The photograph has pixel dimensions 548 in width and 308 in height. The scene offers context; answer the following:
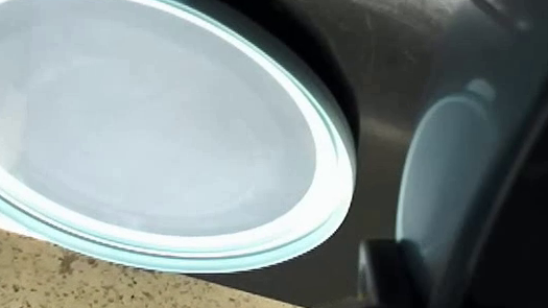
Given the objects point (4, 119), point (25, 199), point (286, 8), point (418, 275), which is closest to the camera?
point (418, 275)

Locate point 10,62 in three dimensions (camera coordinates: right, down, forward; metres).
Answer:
(-0.120, -0.041, 0.353)

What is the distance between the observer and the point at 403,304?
12.6 centimetres

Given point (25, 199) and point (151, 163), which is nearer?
point (151, 163)

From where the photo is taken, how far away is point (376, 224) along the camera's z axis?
41.9cm

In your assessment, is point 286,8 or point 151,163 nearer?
point 286,8

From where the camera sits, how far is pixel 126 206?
1.425 feet

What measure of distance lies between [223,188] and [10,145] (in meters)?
0.114

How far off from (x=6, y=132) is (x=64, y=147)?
3.0 cm

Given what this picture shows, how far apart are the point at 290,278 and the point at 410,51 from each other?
208 mm

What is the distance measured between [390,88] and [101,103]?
5.40 inches

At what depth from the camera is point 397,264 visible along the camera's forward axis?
145 millimetres

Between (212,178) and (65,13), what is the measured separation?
0.121m

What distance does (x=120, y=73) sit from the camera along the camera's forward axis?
1.141 ft

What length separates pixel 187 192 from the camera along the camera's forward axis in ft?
1.363

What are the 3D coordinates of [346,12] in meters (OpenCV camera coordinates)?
(0.028, -0.055, 0.306)

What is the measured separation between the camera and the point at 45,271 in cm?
51.3

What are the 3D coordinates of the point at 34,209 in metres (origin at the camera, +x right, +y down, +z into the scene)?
(-0.138, 0.032, 0.439)

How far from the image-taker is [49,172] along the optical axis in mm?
420

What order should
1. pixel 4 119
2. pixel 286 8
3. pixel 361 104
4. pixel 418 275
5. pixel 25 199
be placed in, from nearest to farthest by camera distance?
1. pixel 418 275
2. pixel 286 8
3. pixel 361 104
4. pixel 4 119
5. pixel 25 199

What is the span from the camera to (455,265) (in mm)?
119

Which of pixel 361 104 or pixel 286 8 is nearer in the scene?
pixel 286 8

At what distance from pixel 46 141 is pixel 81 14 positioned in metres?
0.104
